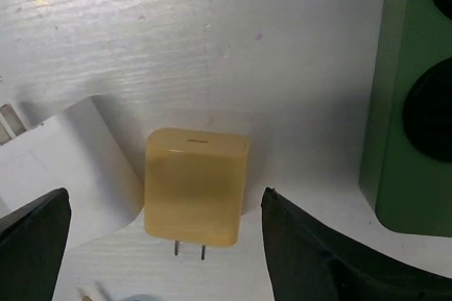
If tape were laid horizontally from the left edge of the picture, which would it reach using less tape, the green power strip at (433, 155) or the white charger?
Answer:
the white charger
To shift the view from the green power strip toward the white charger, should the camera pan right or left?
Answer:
left
